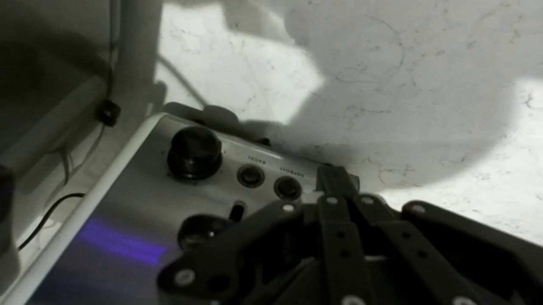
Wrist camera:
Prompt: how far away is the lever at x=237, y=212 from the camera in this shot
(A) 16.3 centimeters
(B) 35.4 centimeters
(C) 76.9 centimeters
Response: (A)

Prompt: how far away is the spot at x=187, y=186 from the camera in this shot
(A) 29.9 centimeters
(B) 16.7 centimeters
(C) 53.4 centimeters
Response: (B)

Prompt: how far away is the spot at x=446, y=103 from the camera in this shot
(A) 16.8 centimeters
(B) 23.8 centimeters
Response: (A)

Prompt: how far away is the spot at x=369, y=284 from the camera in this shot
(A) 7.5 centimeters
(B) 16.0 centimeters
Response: (A)

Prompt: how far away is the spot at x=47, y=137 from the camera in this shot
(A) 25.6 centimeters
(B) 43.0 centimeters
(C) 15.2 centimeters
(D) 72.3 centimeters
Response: (C)

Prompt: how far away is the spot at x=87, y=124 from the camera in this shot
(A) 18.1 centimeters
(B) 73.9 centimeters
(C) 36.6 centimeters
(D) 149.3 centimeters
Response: (A)

